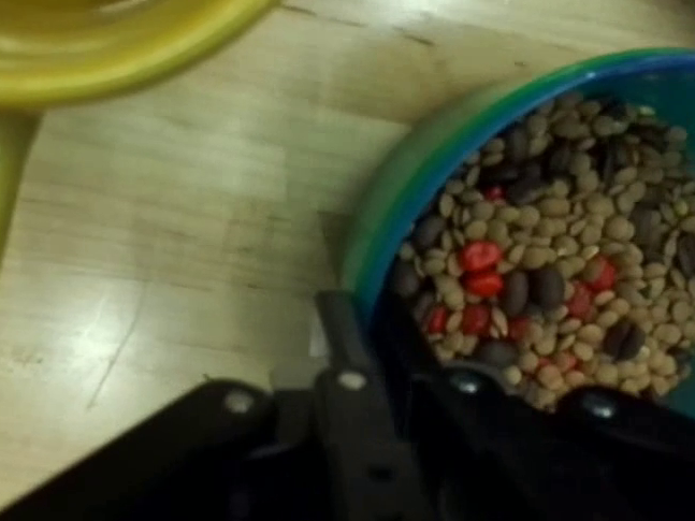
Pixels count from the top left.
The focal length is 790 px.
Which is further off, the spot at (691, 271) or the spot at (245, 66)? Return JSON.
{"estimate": "spot at (691, 271)"}
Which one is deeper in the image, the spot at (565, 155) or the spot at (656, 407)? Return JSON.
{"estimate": "spot at (565, 155)"}
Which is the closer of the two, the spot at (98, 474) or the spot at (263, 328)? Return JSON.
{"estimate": "spot at (98, 474)"}
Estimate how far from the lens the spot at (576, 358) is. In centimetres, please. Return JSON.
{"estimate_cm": 22.5}
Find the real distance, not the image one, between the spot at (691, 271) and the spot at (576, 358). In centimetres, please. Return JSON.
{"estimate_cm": 3.8}
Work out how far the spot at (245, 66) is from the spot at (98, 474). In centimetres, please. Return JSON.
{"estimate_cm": 12.2}
